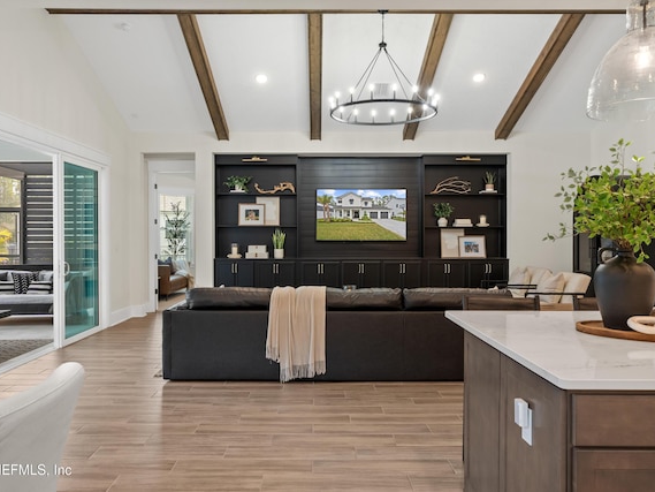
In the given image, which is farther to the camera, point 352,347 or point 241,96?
point 241,96

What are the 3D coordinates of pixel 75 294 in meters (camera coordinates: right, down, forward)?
(-3.31, 0.63, 6.58)

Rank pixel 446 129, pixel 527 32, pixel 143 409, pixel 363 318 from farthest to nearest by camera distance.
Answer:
pixel 446 129
pixel 527 32
pixel 363 318
pixel 143 409

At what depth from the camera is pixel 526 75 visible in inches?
287

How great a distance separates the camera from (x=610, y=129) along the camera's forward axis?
814 centimetres

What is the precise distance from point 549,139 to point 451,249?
2.44 meters

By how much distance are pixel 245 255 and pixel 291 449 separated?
19.5 ft

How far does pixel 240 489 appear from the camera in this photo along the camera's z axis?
261cm

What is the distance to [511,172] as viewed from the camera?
8647 mm

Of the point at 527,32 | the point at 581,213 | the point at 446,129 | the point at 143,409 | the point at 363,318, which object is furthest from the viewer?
the point at 446,129

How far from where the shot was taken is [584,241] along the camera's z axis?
25.5ft

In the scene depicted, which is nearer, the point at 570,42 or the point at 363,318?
the point at 363,318

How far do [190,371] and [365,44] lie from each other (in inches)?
187

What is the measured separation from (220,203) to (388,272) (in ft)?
10.5

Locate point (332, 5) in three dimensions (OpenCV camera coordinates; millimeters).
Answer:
(37, -2002, 4233)

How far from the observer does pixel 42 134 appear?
567cm

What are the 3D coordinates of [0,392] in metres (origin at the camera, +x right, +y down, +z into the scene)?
(-2.77, 1.24, 4.24)

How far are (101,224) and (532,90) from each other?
655 centimetres

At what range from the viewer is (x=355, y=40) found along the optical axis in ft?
22.1

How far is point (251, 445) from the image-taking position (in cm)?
317

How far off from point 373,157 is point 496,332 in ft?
23.2

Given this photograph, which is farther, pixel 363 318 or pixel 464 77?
pixel 464 77

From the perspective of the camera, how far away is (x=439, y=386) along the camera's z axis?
4488mm
